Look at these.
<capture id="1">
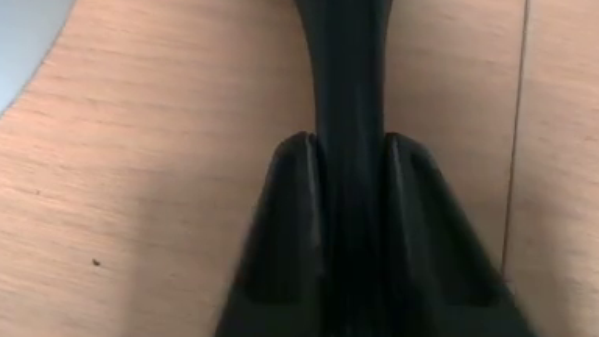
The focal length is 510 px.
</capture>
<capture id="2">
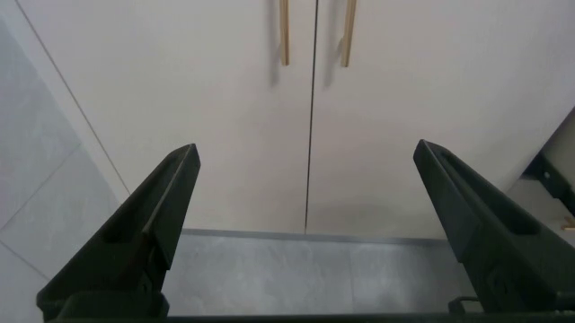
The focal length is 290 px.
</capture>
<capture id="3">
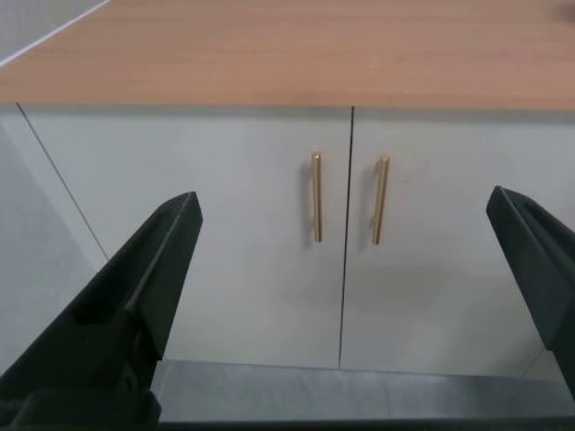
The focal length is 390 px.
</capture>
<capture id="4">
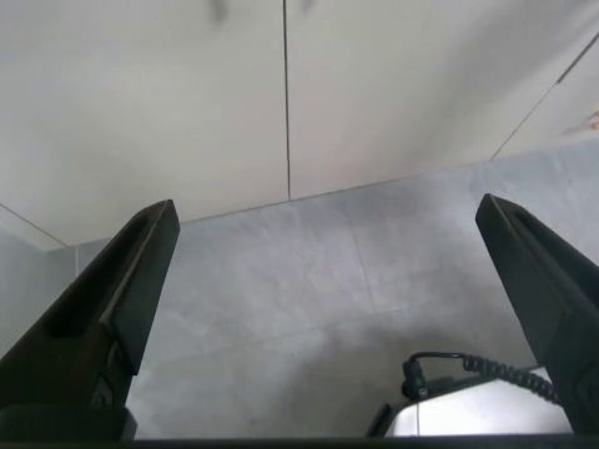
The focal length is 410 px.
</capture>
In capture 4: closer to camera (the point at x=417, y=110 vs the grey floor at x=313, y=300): point at x=417, y=110
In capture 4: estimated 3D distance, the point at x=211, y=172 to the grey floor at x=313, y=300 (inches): 13.2
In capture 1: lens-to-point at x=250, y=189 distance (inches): 5.6
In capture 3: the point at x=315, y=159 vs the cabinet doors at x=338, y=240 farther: cabinet doors at x=338, y=240
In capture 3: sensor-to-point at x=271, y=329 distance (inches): 31.0
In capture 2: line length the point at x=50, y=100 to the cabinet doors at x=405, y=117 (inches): 23.5
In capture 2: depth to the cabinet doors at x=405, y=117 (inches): 18.8
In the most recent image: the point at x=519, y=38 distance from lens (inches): 19.6
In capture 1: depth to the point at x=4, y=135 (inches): 5.8
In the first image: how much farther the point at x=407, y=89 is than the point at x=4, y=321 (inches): 0.9
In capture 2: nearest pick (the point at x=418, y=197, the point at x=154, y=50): point at x=154, y=50
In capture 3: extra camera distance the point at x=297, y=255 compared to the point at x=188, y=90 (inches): 7.3
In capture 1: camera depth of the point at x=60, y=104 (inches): 6.0
